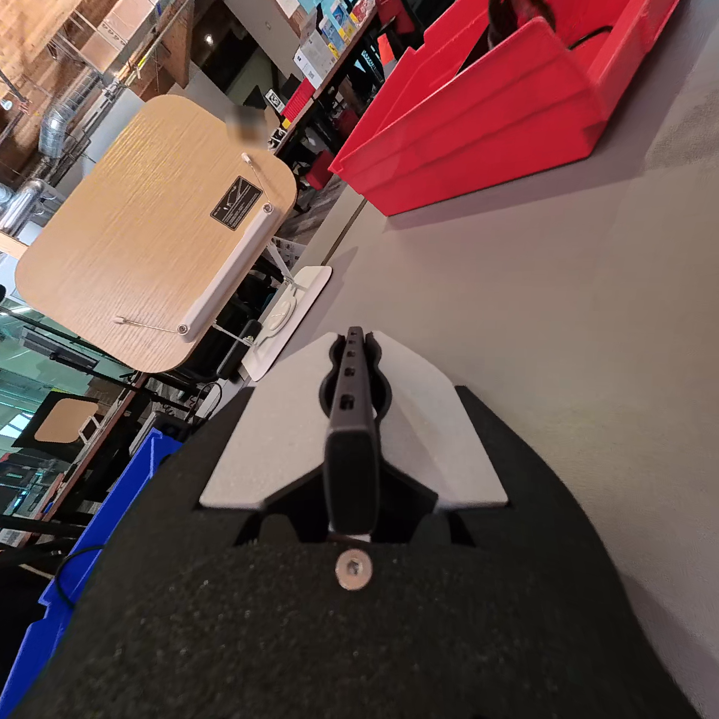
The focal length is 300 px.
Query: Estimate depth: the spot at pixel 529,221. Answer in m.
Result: 0.242 m
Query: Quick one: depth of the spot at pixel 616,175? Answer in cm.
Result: 20.6 cm
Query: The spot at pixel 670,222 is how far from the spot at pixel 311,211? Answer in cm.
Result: 436.6 cm
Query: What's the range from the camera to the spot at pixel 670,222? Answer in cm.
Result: 16.7 cm
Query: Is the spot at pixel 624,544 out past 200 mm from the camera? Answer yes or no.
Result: no
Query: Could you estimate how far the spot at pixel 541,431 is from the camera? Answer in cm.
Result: 16.1 cm
